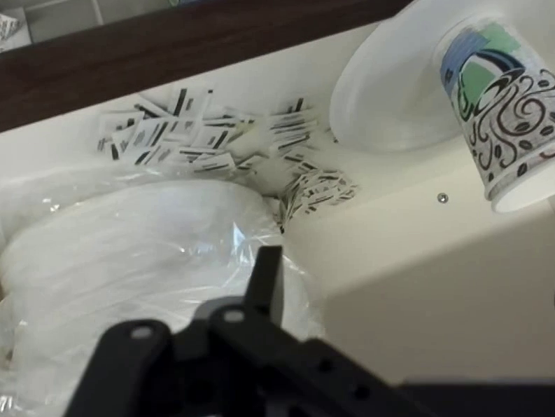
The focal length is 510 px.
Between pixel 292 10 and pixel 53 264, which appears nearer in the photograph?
pixel 292 10

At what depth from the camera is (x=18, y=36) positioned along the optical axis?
0.76 m

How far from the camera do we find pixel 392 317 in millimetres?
567

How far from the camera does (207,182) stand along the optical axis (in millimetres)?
397

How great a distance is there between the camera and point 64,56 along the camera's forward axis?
325mm

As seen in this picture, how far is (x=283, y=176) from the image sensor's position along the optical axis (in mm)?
459

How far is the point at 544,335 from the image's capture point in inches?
21.57

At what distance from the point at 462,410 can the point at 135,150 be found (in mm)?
305

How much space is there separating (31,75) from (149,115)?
7.1 centimetres

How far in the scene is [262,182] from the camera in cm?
45.8

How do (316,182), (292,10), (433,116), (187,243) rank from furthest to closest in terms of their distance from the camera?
(316,182), (433,116), (187,243), (292,10)

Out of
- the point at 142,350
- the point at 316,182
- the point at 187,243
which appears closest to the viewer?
the point at 142,350

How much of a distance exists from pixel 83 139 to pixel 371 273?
365mm

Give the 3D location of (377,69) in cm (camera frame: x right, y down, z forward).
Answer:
(7.1, -9.9, 36.0)

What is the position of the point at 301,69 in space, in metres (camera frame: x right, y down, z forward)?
(0.016, -0.092, 0.338)

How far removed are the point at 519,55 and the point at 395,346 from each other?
1.146 ft

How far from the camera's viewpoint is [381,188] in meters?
0.56

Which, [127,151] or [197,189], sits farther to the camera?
[197,189]

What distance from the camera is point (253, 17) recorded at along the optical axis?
33.2 centimetres

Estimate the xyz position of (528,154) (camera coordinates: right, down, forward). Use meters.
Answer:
(0.145, -0.031, 0.284)

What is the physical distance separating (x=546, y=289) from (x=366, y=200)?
0.23 meters

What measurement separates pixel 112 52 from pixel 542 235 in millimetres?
515

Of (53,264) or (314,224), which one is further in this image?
(314,224)
